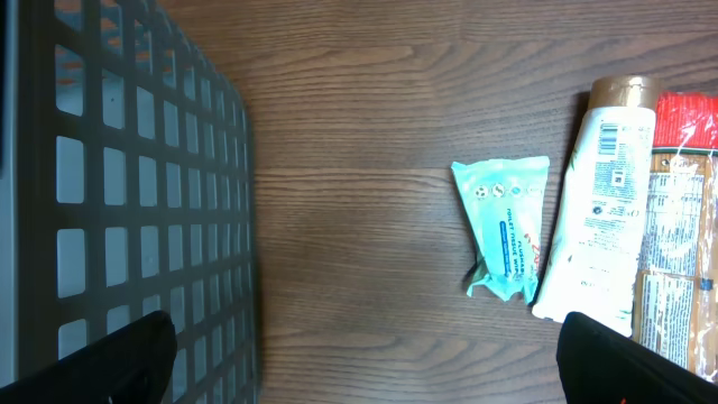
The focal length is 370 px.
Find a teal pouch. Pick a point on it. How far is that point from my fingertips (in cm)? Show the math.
Where the fingertips would meet: pixel (357, 332), depth ≈ 9.5 cm
Teal pouch: pixel (499, 184), depth ≈ 31.6 cm
Ahead = object depth - fingertip depth = 31.6 - 9.5 = 22.1 cm
Right of the fingertips ≈ 12.2 cm
Down from the fingertips ≈ -5.0 cm
Straight-line distance = √(ahead² + right² + down²) = √(22.1² + 12.2² + (-5.0)²) = 25.7 cm
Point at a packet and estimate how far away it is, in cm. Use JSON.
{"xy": [674, 313], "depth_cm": 28.7}
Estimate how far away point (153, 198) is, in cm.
19.3
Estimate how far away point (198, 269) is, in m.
0.24
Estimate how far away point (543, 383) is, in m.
0.33
